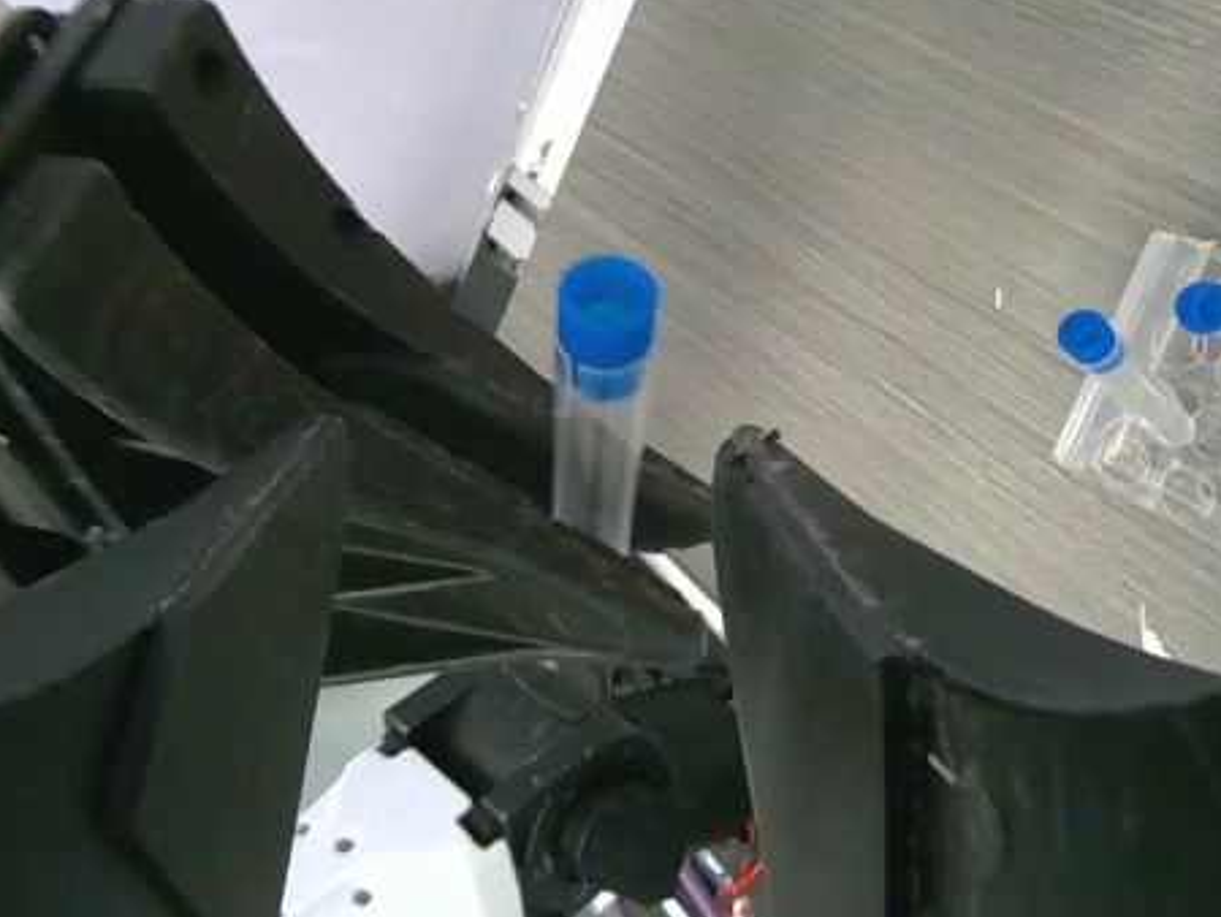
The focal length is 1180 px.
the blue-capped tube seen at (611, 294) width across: 1.2 centimeters
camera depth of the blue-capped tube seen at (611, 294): 14.5 centimeters
